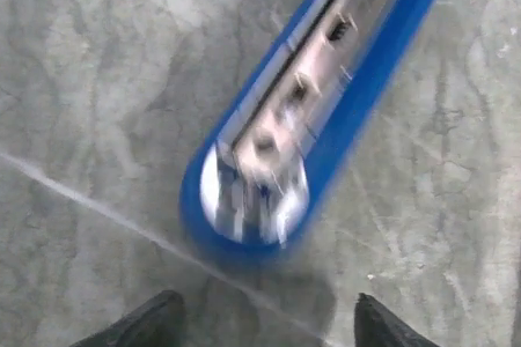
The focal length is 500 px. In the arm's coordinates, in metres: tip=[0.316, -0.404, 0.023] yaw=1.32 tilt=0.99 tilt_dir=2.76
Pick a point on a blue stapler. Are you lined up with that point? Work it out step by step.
Blue stapler: pixel (265, 164)
Where the gripper would land, going straight down: (261, 300)
Offset right in the image ≈ -0.005 m
Offset up in the image ≈ 0.035 m
Image right, in the arm's axes = (cos(yaw), sin(yaw)) = (cos(1.32), sin(1.32)) = (0.248, 0.969)
Image up, in the arm's axes = (-sin(yaw), cos(yaw)) = (-0.969, 0.248)
Move = offset right × image right + offset up × image up = -0.005 × (0.248, 0.969) + 0.035 × (-0.969, 0.248) = (-0.035, 0.004) m
Goal = tip + move = (0.316, -0.404) + (-0.035, 0.004) = (0.281, -0.400) m
Length of the move = √((-0.035)² + 0.004²) = 0.035 m
Lined up (within 0.02 m)? 0.035 ≥ 0.02, so no
